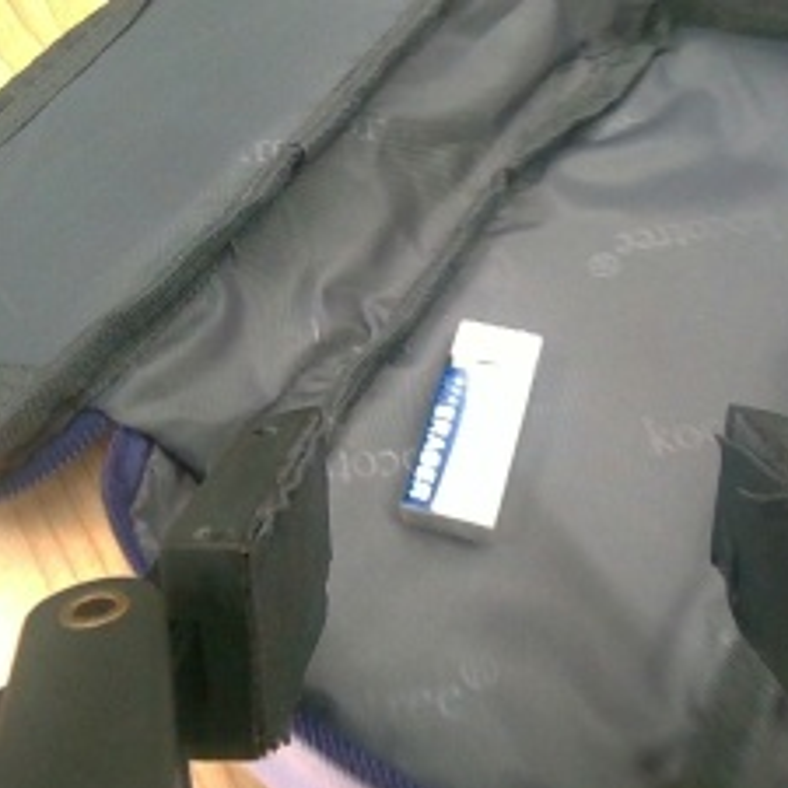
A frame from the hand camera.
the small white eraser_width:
17 mm
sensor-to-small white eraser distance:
149 mm
